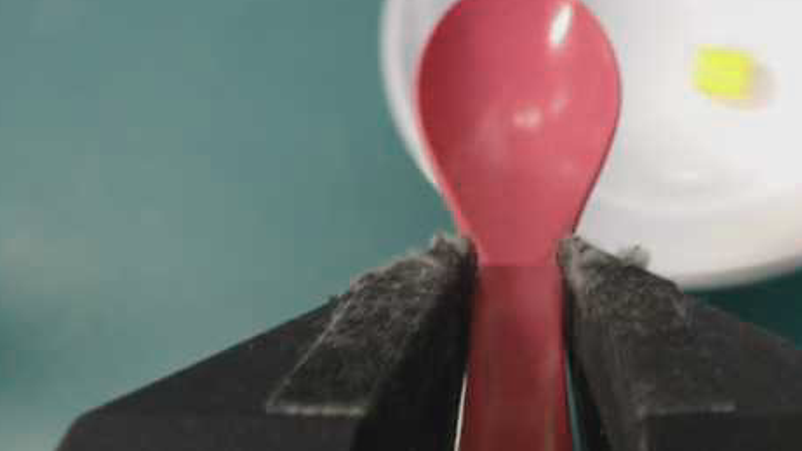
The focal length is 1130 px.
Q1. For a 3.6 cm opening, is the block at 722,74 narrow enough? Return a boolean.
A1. True

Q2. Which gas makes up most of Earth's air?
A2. Nitrogen

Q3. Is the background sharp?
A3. No, it's blurry.

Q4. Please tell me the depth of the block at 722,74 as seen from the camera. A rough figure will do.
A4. 33 cm

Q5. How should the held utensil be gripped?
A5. Hold it firmly by the handle and keep the bowl end clear and level.

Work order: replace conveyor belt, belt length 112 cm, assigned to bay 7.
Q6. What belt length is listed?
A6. The listed belt length is 112 cm.

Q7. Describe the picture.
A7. A gripper with dark, worn pads holds a pinkish-red spoon above a teal surface, with a white dish holding a small yellow piece behind it.

